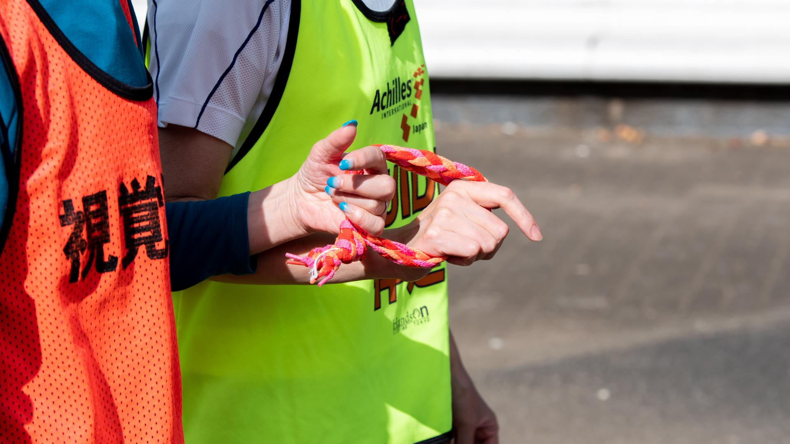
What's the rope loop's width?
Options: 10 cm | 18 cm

10 cm

